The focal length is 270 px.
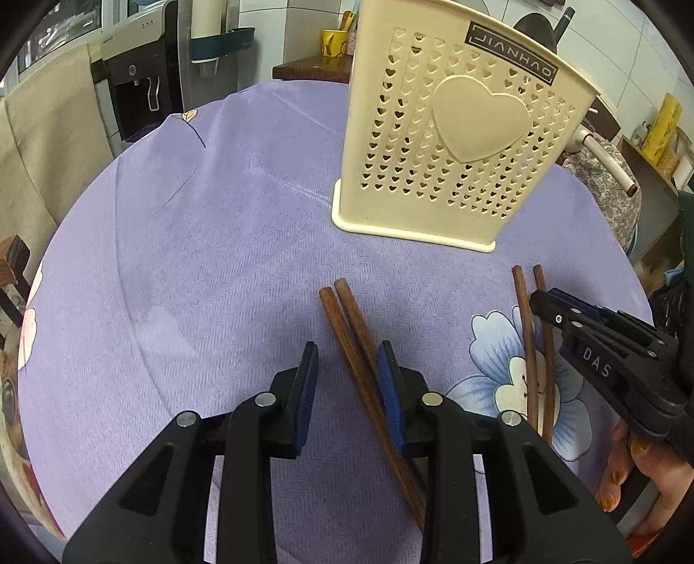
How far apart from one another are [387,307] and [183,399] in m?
0.122

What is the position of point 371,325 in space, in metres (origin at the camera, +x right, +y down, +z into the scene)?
(0.014, 0.024, 0.144)

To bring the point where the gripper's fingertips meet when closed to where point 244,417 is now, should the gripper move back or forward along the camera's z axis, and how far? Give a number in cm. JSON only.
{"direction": "back", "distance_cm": 6.1}

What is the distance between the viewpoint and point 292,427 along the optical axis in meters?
0.071

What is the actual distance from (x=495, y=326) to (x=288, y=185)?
184mm

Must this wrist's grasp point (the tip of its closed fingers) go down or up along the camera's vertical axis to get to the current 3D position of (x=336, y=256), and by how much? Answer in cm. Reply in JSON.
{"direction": "up", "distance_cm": 5.0}

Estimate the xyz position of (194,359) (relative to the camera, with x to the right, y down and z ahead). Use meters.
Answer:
(-0.079, 0.040, 0.117)

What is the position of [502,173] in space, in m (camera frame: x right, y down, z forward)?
(0.094, -0.065, 0.133)

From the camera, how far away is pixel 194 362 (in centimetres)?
11.6

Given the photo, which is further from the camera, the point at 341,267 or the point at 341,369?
the point at 341,267

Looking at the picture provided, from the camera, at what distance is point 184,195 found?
0.182m

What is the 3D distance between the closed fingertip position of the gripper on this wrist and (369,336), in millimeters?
15

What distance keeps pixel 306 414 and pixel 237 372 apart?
0.052 meters

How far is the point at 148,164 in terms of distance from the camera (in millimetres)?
203

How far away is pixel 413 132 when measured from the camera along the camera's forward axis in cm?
11.9

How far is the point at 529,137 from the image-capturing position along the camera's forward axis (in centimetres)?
10.7

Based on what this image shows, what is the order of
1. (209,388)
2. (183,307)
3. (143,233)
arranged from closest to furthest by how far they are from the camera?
(209,388)
(183,307)
(143,233)

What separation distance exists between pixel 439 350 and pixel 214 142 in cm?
28.3

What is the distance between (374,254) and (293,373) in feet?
0.322

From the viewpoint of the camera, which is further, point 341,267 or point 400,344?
point 341,267

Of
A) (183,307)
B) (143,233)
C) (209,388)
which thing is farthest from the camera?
(143,233)

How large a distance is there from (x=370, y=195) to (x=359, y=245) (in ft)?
0.110

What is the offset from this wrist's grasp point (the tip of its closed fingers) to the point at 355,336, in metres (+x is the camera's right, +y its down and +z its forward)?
(0.005, -0.006, 0.007)

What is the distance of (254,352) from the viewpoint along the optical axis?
125mm

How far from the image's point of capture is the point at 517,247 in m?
0.200

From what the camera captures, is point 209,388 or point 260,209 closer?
point 209,388

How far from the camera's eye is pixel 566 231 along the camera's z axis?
22.8 cm
